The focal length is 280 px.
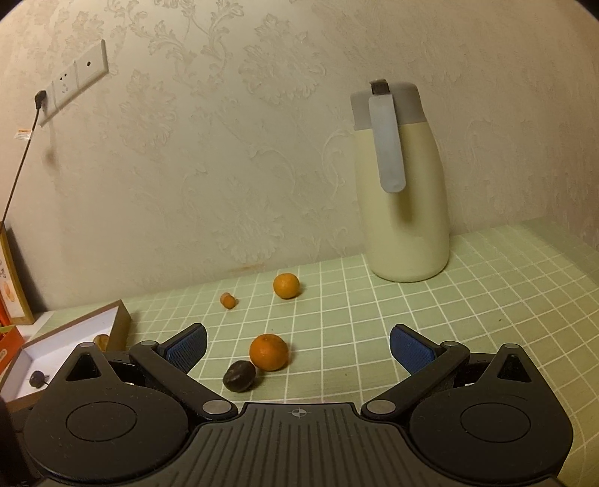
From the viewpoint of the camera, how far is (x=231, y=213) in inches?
19.29

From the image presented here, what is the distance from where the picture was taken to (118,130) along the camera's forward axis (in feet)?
1.380

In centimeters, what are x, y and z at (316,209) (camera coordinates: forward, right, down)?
(48.0, 2.8, -8.3)

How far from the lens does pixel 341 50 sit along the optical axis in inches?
14.03

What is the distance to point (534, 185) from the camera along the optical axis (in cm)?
41.7

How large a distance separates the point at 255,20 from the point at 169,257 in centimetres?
48.0

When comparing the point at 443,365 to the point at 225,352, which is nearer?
the point at 443,365

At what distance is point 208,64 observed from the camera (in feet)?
1.222

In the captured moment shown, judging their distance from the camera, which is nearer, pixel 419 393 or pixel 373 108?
pixel 419 393

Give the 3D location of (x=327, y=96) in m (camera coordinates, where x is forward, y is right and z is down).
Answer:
(0.394, 0.043, -0.258)

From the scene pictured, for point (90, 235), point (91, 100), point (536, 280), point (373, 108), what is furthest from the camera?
point (90, 235)

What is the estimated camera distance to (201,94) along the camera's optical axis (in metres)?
0.397

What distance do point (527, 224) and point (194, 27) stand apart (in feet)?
2.394

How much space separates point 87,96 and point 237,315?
1.803ft

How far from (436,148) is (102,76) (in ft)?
2.019

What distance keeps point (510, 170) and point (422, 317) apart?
37.3cm

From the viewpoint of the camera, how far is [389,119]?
258mm

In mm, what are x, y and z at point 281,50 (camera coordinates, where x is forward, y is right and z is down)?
(361, -31, -335)

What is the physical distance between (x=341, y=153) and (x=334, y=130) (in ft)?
0.134

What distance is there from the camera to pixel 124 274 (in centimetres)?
55.9

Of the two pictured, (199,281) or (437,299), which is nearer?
(437,299)

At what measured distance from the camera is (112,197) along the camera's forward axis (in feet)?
1.580

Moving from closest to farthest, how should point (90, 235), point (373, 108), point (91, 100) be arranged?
point (373, 108) → point (91, 100) → point (90, 235)
